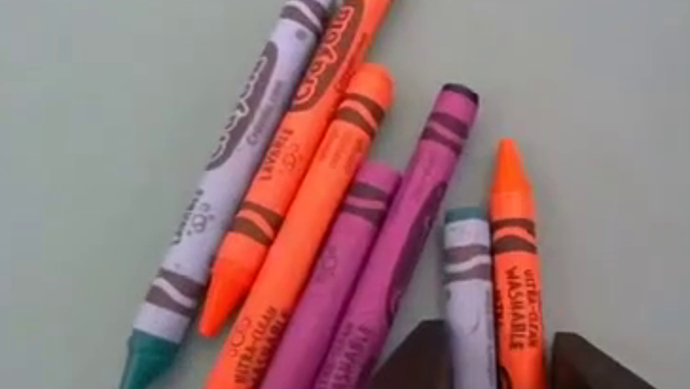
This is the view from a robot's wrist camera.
### What's the distance from my viewpoint to the spot at (381, 334)? Answer in inches. Tell me briefly.
About 4 in.

### What distance is there between the spot at (527, 338) and the spot at (146, 63)? Answer in inches. Tell me briefly.
About 4 in apart.

### Hey, which is nearer the camera, the spot at (527, 338) or the spot at (25, 238)? Answer in a sentence.
The spot at (527, 338) sits closer.

### Find the distance between the spot at (590, 73) and the spot at (25, 238). Answer in inches. Answer in a sentence.
I get 4 in.

